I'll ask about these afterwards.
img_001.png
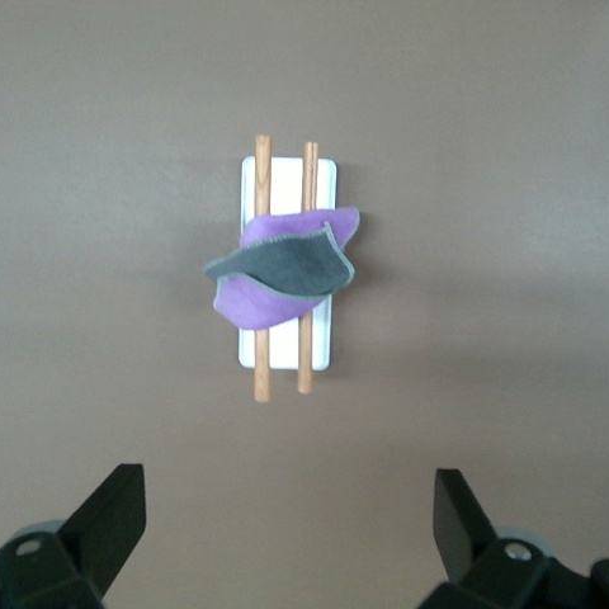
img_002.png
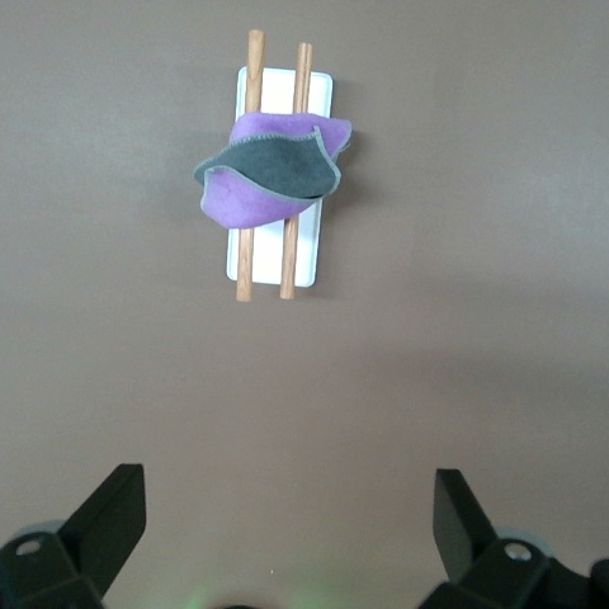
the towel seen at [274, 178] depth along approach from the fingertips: 28.4 centimeters
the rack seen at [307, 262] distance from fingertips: 43.0 centimeters
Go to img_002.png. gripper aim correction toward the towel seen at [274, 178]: Left 3.2 centimeters and up 15.4 centimeters
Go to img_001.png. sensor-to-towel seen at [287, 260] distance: 43.2 centimeters
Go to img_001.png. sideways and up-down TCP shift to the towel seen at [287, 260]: Left 2.1 centimeters and up 8.1 centimeters
